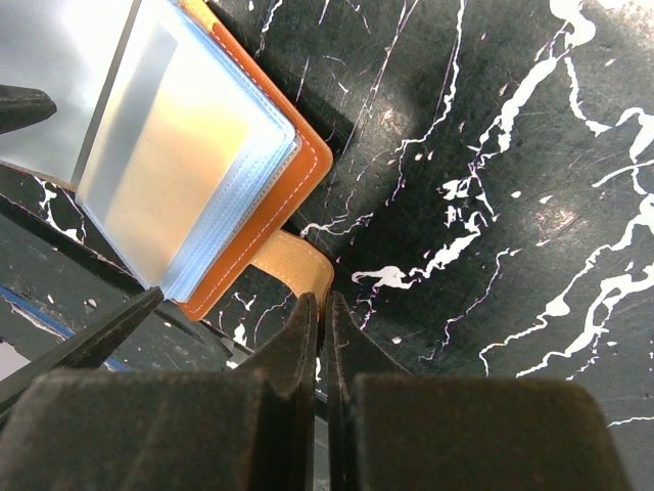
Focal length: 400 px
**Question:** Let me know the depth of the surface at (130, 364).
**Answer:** 24.7 cm

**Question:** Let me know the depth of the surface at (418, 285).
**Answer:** 14.8 cm

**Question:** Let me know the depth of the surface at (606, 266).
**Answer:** 12.3 cm

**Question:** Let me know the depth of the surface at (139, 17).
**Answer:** 12.1 cm

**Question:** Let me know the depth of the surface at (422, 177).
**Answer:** 12.9 cm

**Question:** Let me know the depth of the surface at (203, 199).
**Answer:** 13.4 cm

